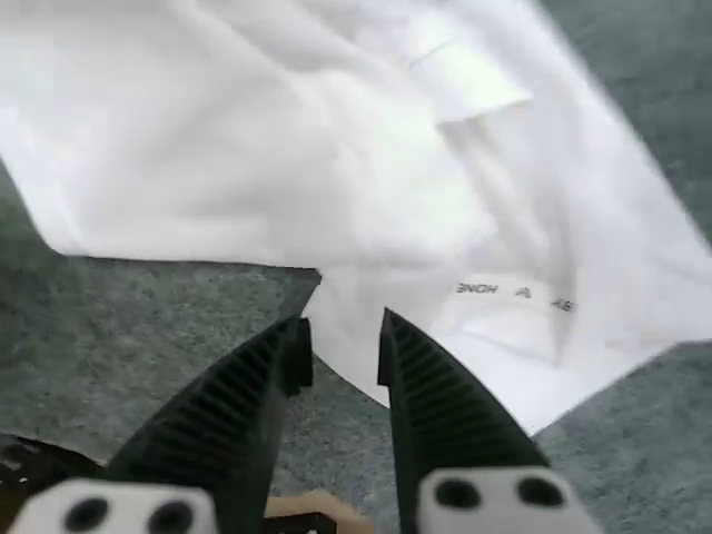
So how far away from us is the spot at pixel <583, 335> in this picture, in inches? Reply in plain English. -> The distance between the lens and the spot at pixel <583, 335> is 7.2 inches.
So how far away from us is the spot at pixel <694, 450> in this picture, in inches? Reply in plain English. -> The distance between the lens and the spot at pixel <694, 450> is 8.2 inches.
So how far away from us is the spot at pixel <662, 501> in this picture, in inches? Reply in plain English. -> The distance between the lens and the spot at pixel <662, 501> is 8.8 inches.
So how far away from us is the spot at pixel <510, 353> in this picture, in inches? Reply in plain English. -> The distance between the lens and the spot at pixel <510, 353> is 7.4 inches.
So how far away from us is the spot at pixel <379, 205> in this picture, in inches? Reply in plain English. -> The distance between the lens and the spot at pixel <379, 205> is 6.4 inches.
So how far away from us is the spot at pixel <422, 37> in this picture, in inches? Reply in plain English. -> The distance between the lens and the spot at pixel <422, 37> is 5.5 inches.
